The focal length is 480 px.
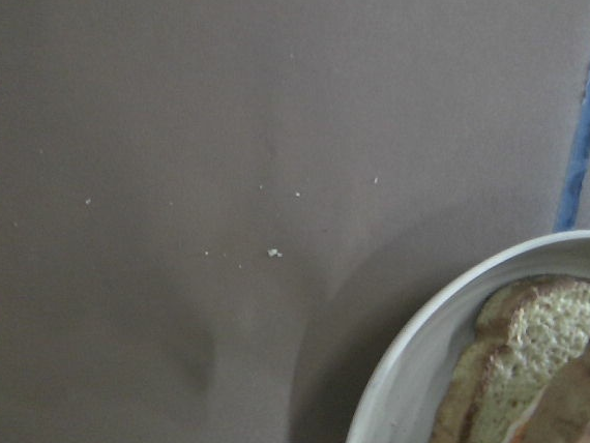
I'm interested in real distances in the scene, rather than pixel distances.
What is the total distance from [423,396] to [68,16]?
0.188 m

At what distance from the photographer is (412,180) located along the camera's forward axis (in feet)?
0.632

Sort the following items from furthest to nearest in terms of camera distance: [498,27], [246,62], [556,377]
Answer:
[498,27] → [246,62] → [556,377]

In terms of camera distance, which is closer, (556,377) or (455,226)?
(556,377)

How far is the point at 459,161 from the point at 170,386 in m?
0.142

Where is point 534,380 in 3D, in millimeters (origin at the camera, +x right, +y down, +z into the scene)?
(86, 57, 172)

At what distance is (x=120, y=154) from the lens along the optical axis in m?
0.170

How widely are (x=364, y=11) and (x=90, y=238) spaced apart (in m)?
0.133

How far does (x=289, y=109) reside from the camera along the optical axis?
0.596ft

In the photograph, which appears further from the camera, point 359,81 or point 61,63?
point 359,81

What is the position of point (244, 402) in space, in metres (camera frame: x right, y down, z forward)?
(-0.019, 0.068, 0.182)

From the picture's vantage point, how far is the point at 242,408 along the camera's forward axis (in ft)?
0.597

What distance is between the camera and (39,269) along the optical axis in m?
0.166

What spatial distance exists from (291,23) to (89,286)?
0.396 ft

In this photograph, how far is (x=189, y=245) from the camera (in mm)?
176

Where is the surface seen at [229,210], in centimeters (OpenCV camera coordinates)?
(-2.4, -0.4, 17.8)

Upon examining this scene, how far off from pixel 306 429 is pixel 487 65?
16.3 centimetres

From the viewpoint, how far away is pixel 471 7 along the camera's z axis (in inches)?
7.69

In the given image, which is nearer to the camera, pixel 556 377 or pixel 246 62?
pixel 556 377

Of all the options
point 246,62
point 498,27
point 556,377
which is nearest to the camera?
point 556,377

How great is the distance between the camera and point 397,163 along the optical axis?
7.52 inches

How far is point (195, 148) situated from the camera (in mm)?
175

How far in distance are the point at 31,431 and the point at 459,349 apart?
6.25 inches
